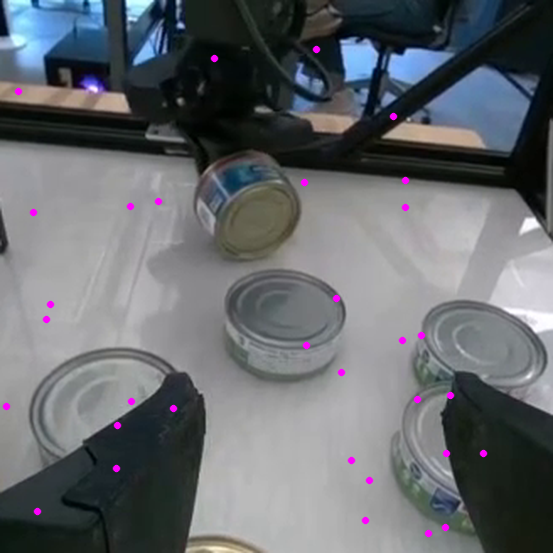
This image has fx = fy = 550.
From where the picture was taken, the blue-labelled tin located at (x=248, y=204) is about 43 centimeters away.
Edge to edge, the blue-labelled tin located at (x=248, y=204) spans 8 centimeters.
